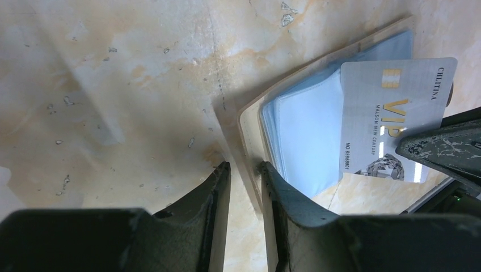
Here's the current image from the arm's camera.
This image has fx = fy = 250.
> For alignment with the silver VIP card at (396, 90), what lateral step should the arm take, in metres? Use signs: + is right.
0.087
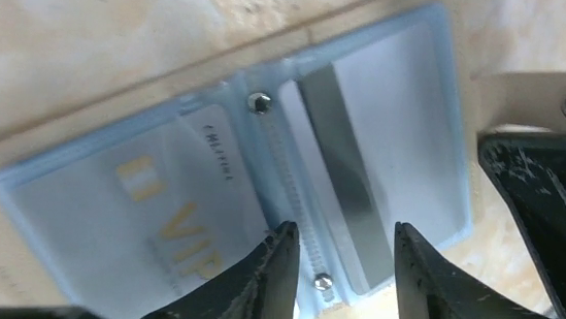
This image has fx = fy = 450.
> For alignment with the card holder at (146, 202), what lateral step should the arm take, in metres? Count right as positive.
-0.057
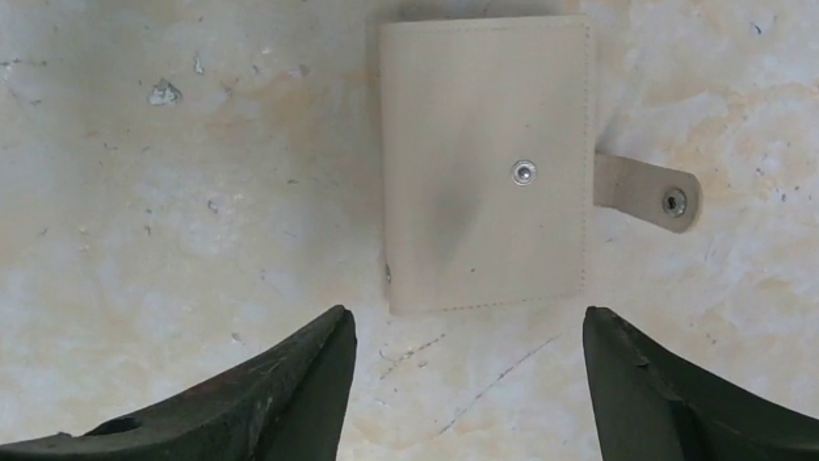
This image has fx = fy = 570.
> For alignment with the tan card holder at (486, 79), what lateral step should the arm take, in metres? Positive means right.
0.003
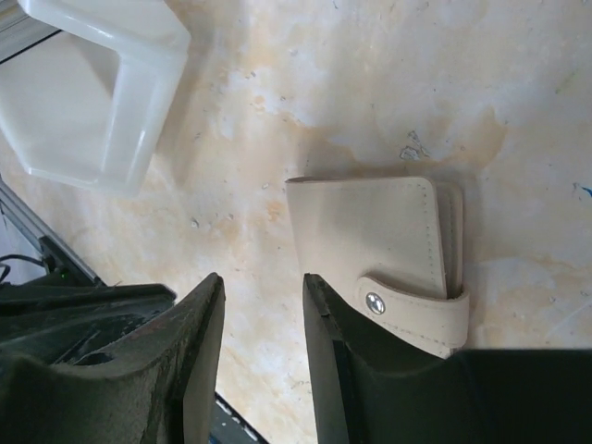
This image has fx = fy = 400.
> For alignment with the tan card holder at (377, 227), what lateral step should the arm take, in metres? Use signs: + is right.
0.045
